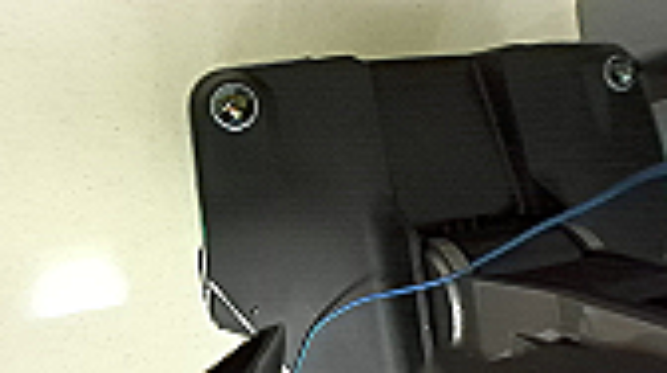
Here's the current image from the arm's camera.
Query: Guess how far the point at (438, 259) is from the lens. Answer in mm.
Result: 361 mm
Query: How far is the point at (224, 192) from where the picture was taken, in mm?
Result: 410 mm
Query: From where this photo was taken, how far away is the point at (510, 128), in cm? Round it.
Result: 49 cm
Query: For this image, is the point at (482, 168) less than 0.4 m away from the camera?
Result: nope
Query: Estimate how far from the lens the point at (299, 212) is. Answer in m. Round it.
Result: 0.42 m
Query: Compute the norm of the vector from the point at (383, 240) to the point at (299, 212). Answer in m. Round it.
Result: 0.10 m
